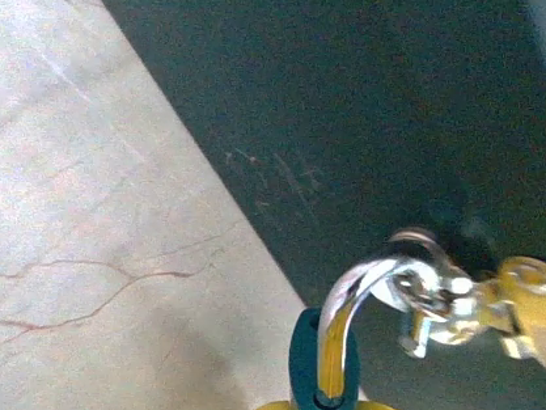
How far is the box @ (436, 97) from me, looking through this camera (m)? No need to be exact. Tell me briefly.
Roughly 0.06 metres.

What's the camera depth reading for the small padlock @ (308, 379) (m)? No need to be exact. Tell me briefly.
I'd say 0.08 metres.

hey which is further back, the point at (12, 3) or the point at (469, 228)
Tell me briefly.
Looks like the point at (12, 3).

